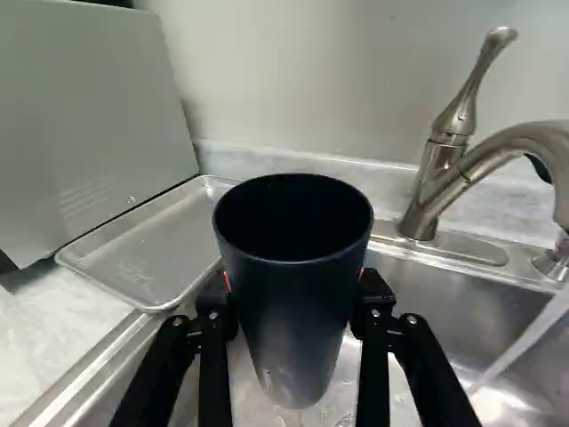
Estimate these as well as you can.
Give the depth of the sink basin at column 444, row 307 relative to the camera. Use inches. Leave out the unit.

12.9

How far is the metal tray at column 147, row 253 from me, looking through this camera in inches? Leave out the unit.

13.2

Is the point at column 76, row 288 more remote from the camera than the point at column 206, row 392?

yep

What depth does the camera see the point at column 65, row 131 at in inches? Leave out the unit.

11.0

